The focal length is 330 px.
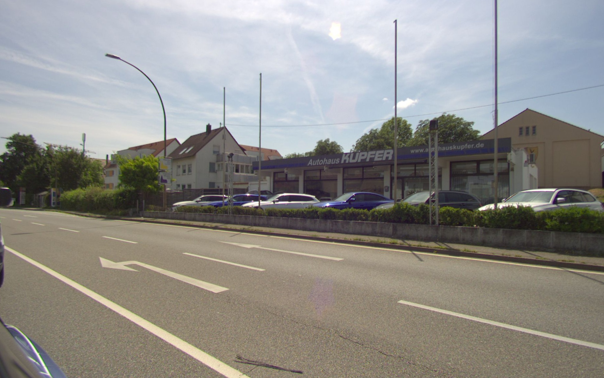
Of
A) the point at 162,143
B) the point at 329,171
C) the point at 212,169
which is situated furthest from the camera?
the point at 162,143

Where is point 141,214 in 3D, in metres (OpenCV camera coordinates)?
(-11.18, 1.73, 22.45)

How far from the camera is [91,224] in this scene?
19.6 metres

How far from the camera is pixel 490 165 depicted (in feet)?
65.5

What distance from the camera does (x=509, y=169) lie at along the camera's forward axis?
1914cm

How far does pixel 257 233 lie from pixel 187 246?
3.35 metres

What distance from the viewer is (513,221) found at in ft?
27.5

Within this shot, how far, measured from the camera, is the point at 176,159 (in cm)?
4901

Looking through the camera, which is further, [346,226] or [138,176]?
[138,176]

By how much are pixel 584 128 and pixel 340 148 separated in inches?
1279

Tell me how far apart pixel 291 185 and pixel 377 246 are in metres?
24.6

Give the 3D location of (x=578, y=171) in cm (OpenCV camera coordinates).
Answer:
(3572, -220, 4300)

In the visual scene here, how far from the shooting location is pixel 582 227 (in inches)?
293

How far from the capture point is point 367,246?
9388 millimetres

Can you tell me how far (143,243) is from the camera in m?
10.3

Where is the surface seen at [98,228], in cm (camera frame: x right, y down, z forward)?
(-1032, 193, 1624)

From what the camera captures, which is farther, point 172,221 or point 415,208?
point 172,221

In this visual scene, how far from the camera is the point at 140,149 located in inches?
2876

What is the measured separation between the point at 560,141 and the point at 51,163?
8128 cm

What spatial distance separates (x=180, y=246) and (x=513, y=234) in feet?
29.4

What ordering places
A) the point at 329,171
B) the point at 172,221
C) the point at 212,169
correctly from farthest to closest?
the point at 212,169, the point at 329,171, the point at 172,221

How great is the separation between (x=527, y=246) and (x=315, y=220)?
21.9ft

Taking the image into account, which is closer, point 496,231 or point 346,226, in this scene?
point 496,231
